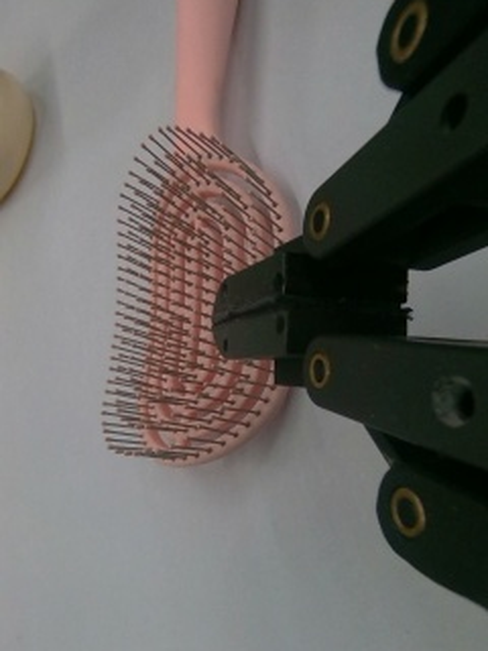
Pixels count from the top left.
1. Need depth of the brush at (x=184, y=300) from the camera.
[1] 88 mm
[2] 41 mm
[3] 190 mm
[3] 190 mm
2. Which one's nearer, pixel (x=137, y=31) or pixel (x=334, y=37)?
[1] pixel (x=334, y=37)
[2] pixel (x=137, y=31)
[1] pixel (x=334, y=37)
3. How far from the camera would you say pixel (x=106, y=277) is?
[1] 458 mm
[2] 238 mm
[2] 238 mm
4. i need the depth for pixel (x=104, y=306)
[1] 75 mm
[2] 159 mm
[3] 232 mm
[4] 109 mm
[3] 232 mm
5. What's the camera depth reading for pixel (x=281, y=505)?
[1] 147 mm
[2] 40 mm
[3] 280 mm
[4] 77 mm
[1] 147 mm
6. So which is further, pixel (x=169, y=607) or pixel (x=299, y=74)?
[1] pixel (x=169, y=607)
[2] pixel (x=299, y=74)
[2] pixel (x=299, y=74)
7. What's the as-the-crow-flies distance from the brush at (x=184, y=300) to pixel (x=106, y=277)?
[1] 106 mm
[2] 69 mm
[2] 69 mm
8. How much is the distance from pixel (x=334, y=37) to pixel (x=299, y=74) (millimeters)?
18 mm
